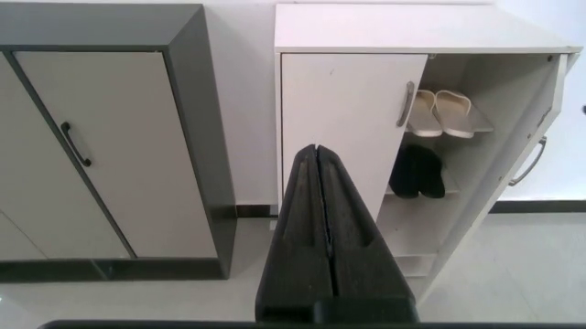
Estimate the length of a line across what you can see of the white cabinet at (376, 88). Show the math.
Real size: about 55.5 cm
Endpoints: (276, 18), (509, 181)
Size in pixels = sqrt((509 - 276)^2 + (181 - 18)^2) = 284 px
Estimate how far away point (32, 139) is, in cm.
54.2
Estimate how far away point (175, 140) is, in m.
0.538
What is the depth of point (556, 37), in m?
0.479
